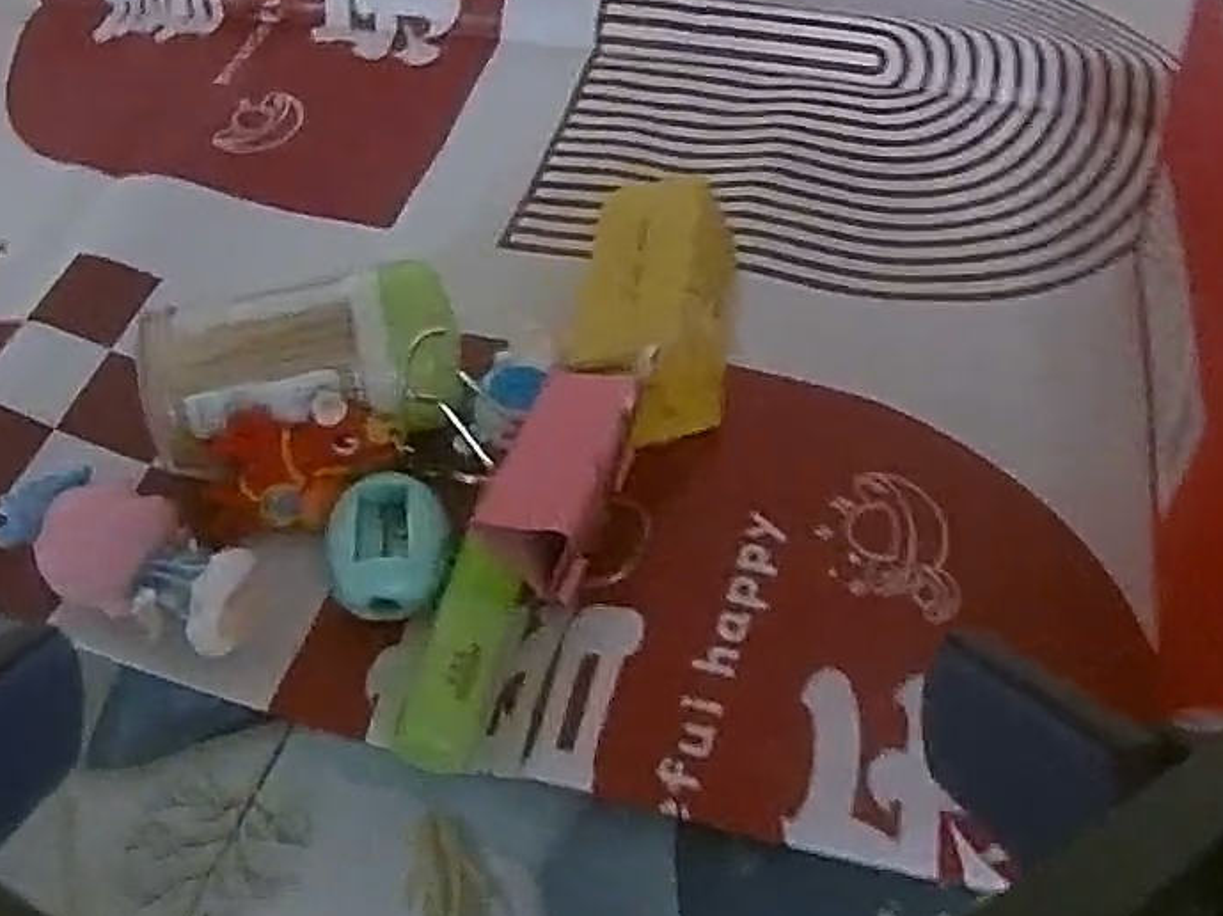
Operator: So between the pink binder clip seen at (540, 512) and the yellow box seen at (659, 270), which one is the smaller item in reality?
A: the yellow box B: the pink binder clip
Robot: B: the pink binder clip
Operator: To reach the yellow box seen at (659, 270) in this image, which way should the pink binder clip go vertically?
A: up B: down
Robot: A: up
